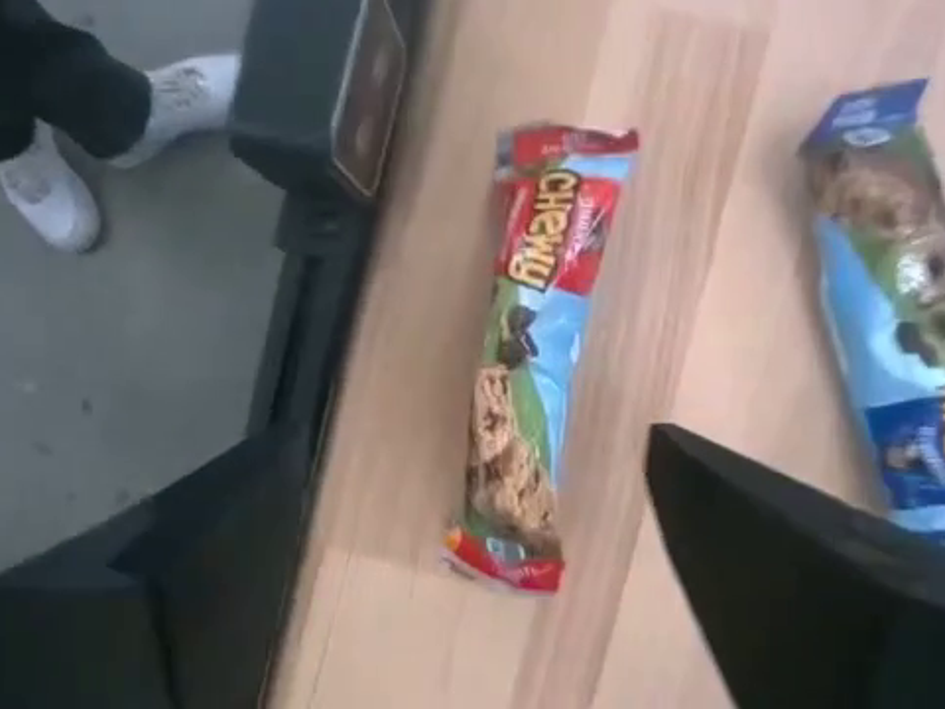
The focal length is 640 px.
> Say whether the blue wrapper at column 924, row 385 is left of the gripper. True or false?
False.
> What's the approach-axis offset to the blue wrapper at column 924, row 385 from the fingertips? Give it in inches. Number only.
2.3
